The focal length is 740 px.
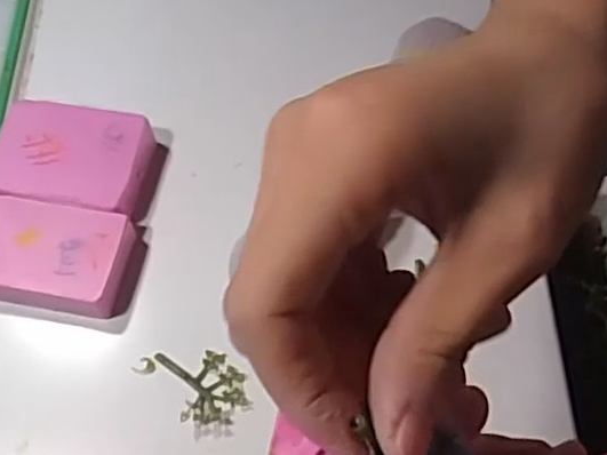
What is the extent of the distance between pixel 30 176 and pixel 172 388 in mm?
122

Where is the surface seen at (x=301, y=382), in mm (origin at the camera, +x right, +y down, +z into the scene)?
(0, 31, 147)

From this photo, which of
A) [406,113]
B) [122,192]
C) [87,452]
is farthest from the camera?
[122,192]

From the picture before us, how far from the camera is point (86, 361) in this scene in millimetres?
318

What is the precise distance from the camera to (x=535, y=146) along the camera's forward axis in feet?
0.495

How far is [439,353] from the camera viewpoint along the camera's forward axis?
5.98 inches

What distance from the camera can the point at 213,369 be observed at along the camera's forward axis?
314 millimetres

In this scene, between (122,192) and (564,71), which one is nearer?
(564,71)

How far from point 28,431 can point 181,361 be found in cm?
7.0

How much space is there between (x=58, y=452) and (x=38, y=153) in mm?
139

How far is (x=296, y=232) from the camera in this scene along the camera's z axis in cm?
14.1

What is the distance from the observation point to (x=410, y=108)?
0.139 meters

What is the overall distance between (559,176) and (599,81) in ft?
0.083

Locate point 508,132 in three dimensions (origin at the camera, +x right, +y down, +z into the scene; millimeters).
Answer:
(41, -19, 149)

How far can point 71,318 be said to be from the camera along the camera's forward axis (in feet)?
1.070

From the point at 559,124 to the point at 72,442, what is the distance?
9.37 inches

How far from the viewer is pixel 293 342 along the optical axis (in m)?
0.145

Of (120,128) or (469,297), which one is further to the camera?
(120,128)

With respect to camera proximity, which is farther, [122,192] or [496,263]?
[122,192]

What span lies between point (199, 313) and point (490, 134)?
206 millimetres

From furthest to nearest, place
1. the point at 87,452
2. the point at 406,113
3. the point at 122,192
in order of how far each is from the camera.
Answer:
the point at 122,192
the point at 87,452
the point at 406,113

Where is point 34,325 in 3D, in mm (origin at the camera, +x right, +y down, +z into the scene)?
(-120, 44, 325)

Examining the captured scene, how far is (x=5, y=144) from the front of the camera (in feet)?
1.154
